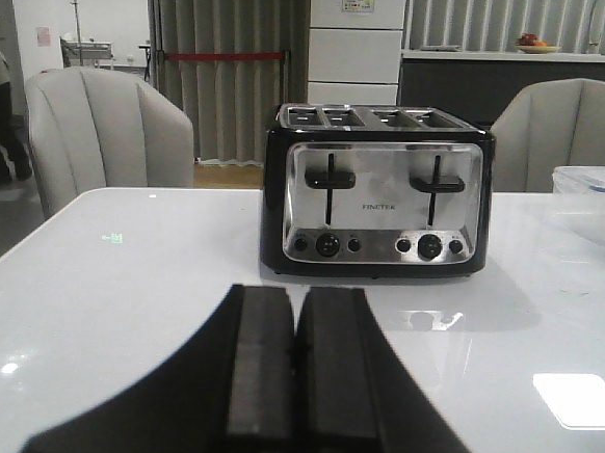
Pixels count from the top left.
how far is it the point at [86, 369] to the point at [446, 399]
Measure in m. 0.293
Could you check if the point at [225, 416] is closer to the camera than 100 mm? yep
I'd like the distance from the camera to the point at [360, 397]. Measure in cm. 7.8
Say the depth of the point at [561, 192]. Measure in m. 0.805
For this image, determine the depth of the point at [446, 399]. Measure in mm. 406
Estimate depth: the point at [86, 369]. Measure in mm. 430
